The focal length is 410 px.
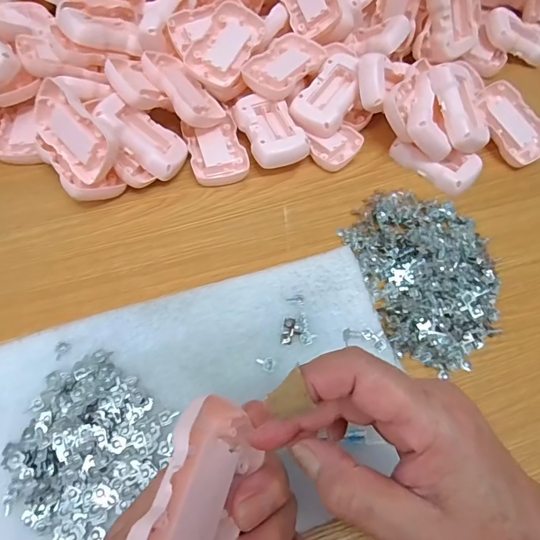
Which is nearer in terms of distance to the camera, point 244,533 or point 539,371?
point 244,533

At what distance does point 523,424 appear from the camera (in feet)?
1.028

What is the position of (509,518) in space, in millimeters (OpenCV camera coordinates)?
(92, 95, 158)

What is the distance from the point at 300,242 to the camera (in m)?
0.377

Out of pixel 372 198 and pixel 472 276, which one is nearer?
pixel 472 276

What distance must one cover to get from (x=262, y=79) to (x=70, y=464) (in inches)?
14.68

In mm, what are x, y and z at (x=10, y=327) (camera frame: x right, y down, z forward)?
(-208, 46, 333)

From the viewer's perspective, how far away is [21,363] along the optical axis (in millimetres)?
306

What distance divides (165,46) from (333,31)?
7.22 inches

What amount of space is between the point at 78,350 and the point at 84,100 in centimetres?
22.6

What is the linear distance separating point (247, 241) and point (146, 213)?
9.9 centimetres

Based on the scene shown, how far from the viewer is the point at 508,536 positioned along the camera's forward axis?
0.517 feet

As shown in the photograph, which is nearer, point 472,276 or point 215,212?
point 472,276

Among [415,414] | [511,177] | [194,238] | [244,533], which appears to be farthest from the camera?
[511,177]

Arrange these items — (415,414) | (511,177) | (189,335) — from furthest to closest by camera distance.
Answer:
1. (511,177)
2. (189,335)
3. (415,414)

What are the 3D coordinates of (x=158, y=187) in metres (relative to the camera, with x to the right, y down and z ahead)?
(-0.107, -0.079, 0.399)

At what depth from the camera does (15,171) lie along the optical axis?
408 millimetres

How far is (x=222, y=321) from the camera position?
0.327 m

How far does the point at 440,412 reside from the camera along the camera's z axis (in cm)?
16.7

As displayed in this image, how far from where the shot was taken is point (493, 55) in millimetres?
510

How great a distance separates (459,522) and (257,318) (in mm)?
198

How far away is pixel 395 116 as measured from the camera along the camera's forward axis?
1.298 feet

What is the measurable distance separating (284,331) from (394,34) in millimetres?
347
